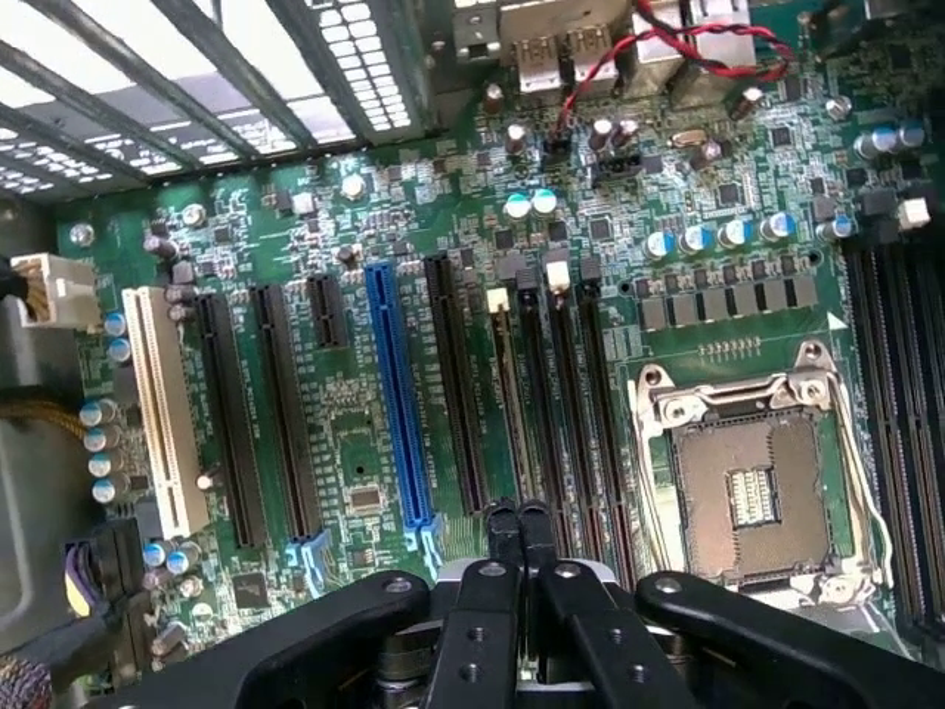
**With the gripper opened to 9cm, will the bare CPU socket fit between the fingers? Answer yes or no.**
Yes.

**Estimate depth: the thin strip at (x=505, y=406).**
About 20.3cm.

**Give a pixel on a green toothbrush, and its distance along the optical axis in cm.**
I can't answer that: there isn't a green toothbrush in the photo.

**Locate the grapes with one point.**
This photo doesn't show any grapes.

